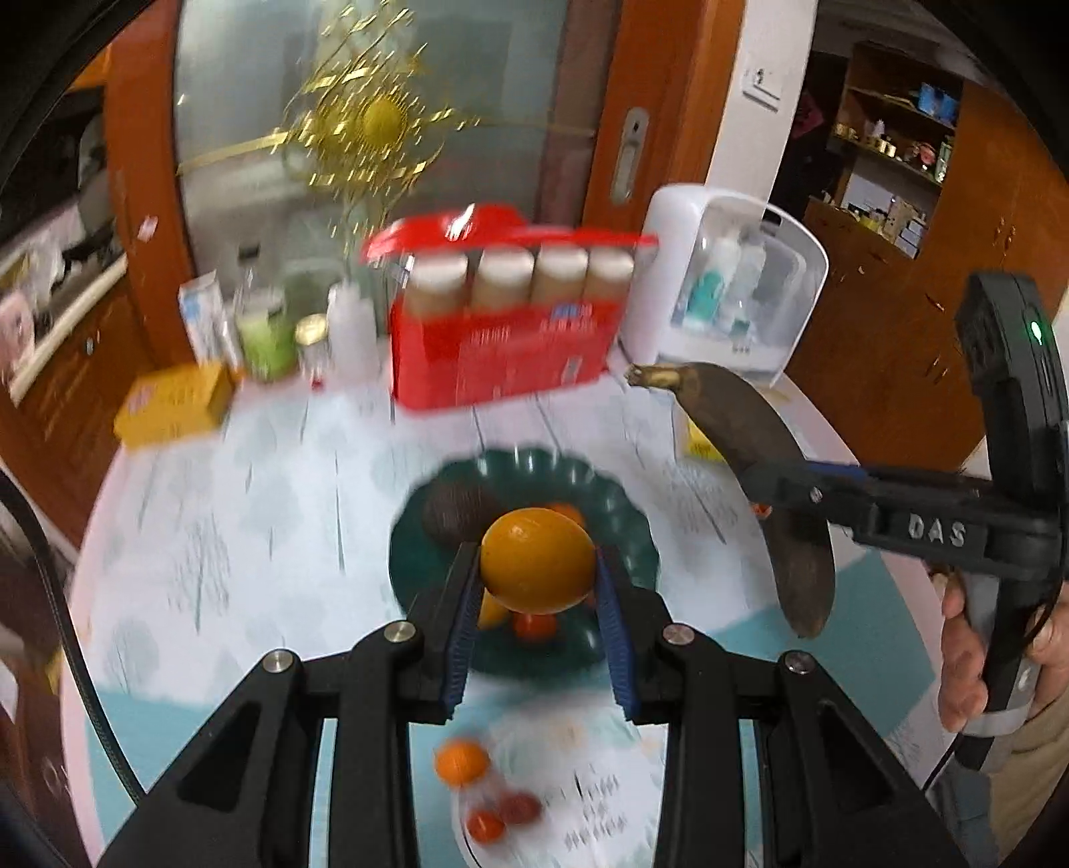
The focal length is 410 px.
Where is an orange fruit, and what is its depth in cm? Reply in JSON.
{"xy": [538, 559], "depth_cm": 10.3}
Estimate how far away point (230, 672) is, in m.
0.243
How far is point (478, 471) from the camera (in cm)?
41.0
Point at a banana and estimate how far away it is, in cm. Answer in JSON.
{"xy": [755, 435], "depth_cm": 16.8}
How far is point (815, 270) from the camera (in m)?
0.434
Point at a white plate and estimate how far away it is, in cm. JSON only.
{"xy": [588, 788], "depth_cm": 23.4}
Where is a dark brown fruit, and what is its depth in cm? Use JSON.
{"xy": [458, 511], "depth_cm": 32.8}
